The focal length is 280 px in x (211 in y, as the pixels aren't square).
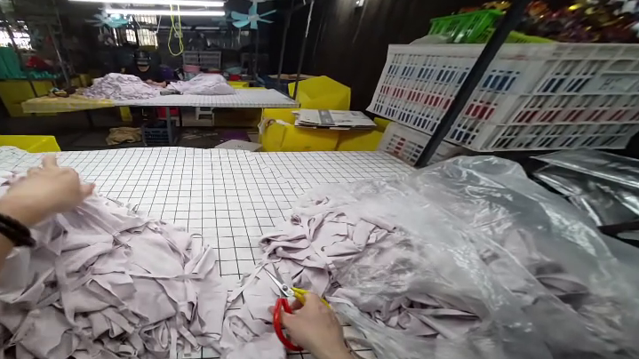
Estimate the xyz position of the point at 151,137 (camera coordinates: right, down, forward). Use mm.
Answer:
(-1782, -629, 2688)

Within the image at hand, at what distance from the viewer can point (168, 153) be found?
110.6cm

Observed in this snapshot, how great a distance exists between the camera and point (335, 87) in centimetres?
249.6

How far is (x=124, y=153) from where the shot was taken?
3.366 feet

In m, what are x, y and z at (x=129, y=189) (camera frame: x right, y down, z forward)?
(-0.611, 0.036, 0.779)

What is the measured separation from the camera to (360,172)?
1225 millimetres

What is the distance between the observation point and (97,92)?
2138mm

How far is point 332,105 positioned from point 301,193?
1.722 metres

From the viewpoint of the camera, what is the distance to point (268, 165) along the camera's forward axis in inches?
45.28

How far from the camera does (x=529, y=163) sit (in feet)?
4.911

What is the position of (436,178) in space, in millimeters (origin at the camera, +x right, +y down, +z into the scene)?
(254, 1, 790)

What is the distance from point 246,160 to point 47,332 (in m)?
0.977

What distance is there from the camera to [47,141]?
1.114 metres

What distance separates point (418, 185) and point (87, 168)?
1087 millimetres

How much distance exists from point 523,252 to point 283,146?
157.4 cm

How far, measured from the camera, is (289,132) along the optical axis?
1.946m
